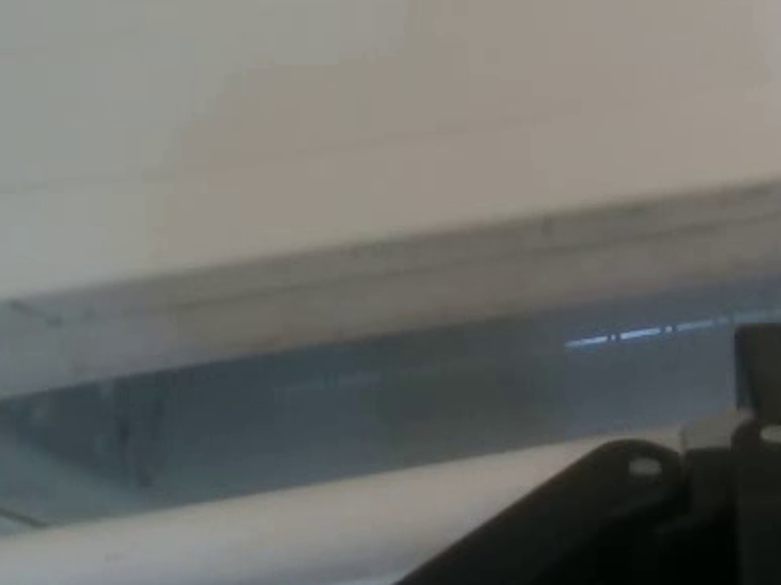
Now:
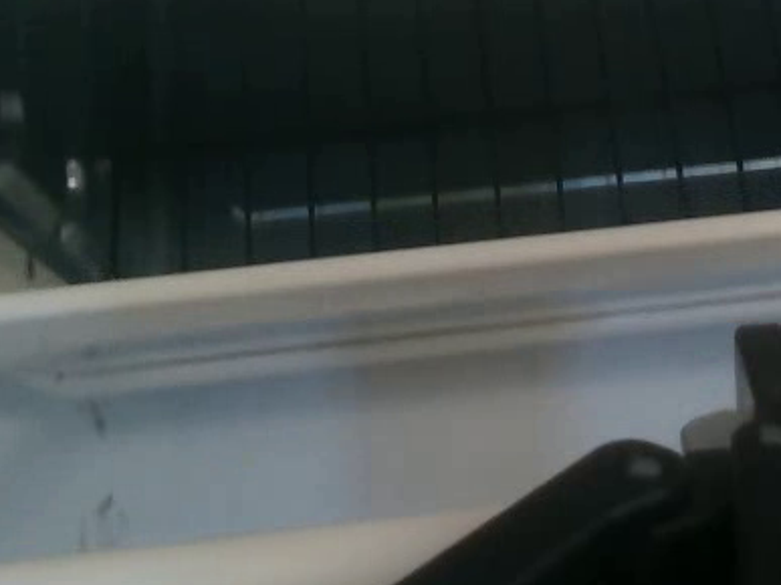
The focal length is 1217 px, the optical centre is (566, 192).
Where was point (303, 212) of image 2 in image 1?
[320, 386]
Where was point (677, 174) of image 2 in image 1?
[671, 329]
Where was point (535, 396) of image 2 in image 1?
hidden
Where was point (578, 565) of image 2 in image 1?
on the gripper
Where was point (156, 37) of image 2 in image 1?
hidden
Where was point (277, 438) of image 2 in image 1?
out of view
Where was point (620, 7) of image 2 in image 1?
hidden
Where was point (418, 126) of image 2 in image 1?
hidden
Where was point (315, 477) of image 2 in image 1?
out of view
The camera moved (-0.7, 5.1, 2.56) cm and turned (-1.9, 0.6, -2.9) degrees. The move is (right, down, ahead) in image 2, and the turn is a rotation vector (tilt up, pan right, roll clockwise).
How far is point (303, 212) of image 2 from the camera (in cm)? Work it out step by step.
In image 1: (320, 386)
Lens distortion: small
With the camera's turn undone = (320, 386) rotated by (1.9, -0.6, 2.9) degrees = (299, 332)
Shift in y = 332 - 212 = 120 px
Pixels from centre = 332 - 192 = 140 px
Depth = (focal length * move down - pixels from centre * move ahead) / shift = (1217 * 5.1 - 140 * 2.56) / 120 = (6206.7 - 358.4) / 120 = 5848.3 / 120 = 48.7 cm
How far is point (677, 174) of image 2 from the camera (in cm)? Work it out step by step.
In image 1: (671, 329)
Lens distortion: small
With the camera's turn undone = (671, 329) rotated by (1.9, -0.6, 2.9) degrees = (652, 293)
Shift in y = 293 - 174 = 119 px
Pixels from centre = 293 - 192 = 101 px
Depth = (focal length * move down - pixels from centre * move ahead) / shift = (1217 * 5.1 - 101 * 2.56) / 119 = (6206.7 - 258.56) / 119 = 5948.14 / 119 = 50.0 cm
